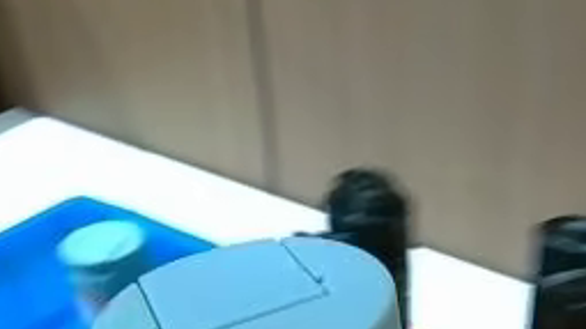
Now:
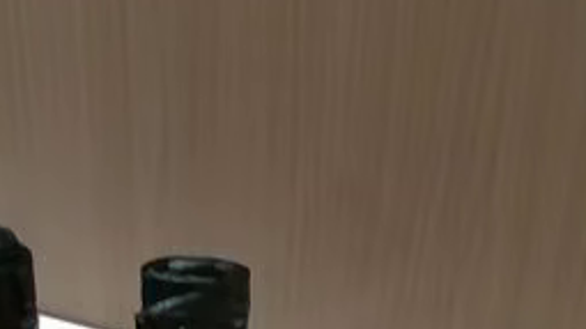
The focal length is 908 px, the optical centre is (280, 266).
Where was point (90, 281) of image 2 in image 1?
[459, 213]
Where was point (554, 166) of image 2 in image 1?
out of view
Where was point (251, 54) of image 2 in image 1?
out of view
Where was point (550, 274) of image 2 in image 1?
out of view
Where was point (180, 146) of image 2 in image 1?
[570, 71]
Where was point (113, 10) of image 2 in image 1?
out of view
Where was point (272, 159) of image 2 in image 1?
out of view
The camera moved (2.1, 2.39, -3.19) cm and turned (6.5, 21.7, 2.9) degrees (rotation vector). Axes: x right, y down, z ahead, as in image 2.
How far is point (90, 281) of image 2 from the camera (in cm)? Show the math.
Same point in image 1: (459, 213)
Lens distortion: small
Without the rotation = (459, 213) rotated by (-6.5, -21.7, -2.9) degrees = (110, 317)
Shift in y = 317 - 281 = 36 px
Pixels from centre = 317 - 266 = 51 px
Depth = (focal length · move down - pixels from centre · move ahead) / shift = (908 · 2.39 - 51 · (-3.19)) / 36 = (2170.12 - (-162.69)) / 36 = 2332.81 / 36 = 64.8 cm
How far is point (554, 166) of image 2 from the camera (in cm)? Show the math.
Same point in image 1: out of view, so can't triangulate
Estimated depth ≈ 48.6 cm
